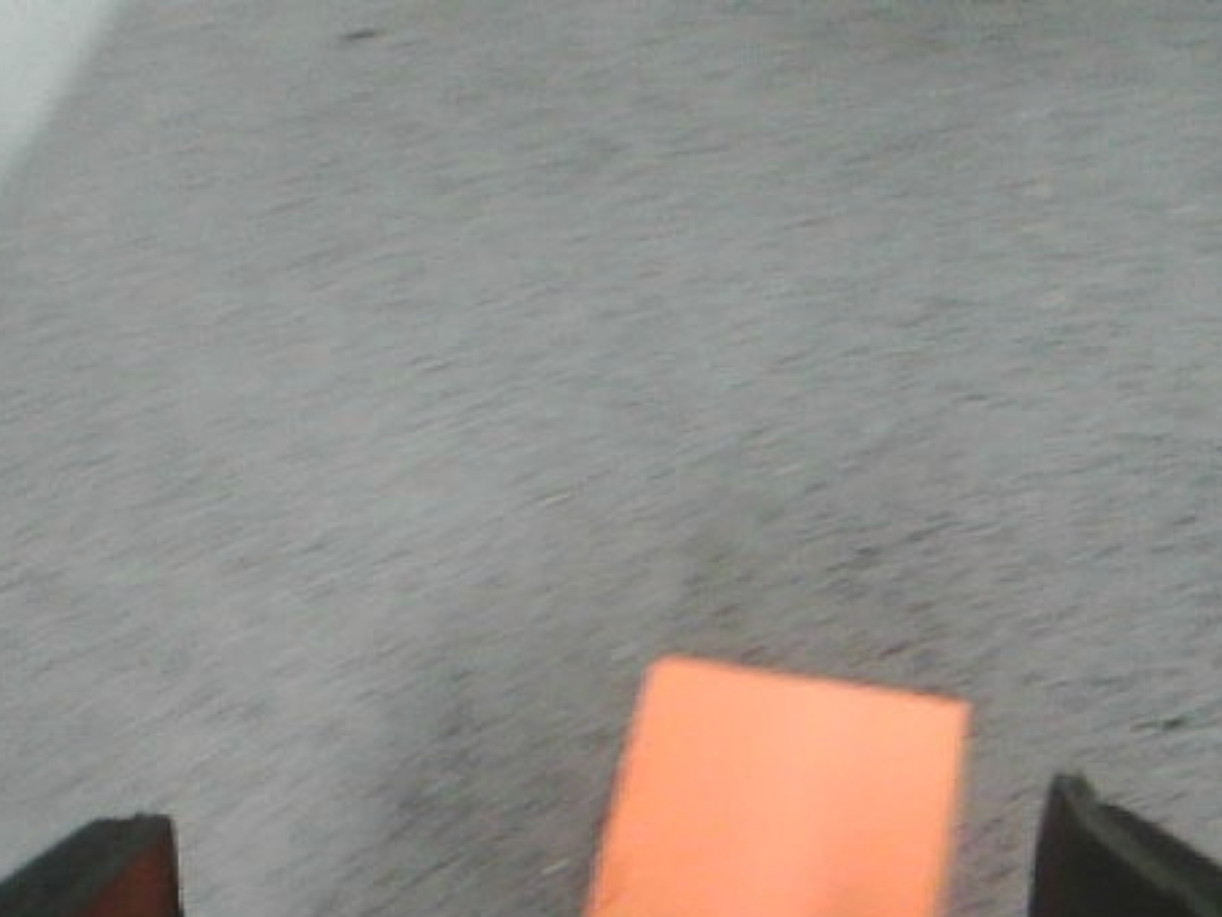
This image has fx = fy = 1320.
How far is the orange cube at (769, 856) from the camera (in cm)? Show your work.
Actual size ≈ 6.3 cm
Endpoints: (605, 831), (947, 885)
Size in pixels = sqrt((947 - 605)^2 + (885 - 831)^2) = 346 px
Depth = focal length * actual size / size in pixels = 1320 * 6.3 / 346 = 24.0 cm
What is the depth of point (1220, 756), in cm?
28.9
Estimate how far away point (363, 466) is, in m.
0.381
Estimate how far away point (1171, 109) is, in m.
0.363
